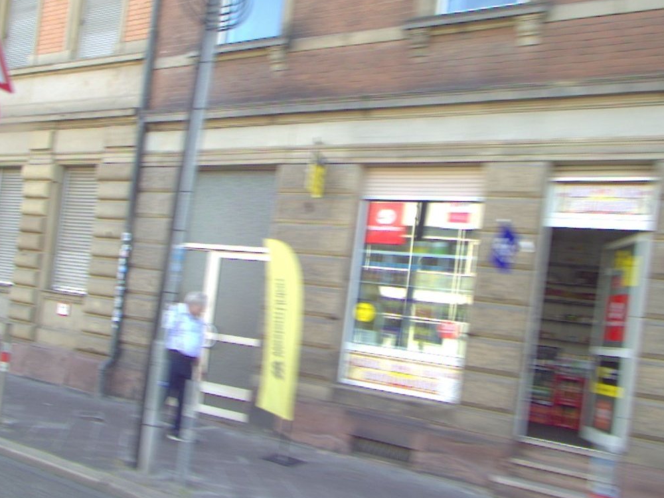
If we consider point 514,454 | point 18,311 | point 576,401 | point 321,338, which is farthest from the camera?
point 18,311

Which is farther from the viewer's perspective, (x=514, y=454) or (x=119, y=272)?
(x=119, y=272)

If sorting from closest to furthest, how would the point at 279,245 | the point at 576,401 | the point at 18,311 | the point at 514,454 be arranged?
1. the point at 514,454
2. the point at 279,245
3. the point at 576,401
4. the point at 18,311

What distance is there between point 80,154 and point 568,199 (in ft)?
24.0

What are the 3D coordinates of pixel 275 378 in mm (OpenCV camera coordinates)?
(-624, 1361, 7049)

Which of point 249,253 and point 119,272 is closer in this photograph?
point 249,253

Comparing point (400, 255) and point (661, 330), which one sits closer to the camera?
point (661, 330)

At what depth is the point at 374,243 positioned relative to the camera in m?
8.01

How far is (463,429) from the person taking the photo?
269 inches

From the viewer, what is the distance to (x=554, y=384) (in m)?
8.43

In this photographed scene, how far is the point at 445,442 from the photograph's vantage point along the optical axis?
22.5 feet

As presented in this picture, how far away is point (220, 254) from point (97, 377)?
2.61m

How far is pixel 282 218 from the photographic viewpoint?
8.31 metres

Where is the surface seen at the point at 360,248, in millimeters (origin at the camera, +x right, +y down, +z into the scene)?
(340, 0, 8017)

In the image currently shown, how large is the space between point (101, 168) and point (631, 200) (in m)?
7.27

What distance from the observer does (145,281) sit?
9.28m

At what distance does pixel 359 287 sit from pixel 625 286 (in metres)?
2.95

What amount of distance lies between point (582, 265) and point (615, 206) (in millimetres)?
4365

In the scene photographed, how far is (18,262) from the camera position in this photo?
10.6 metres

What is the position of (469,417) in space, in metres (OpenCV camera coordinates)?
(1.45, 1.71, 6.82)

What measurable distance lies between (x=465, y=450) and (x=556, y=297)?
4.90 meters

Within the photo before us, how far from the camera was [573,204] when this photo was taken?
7064 mm

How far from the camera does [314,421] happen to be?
7.62 meters
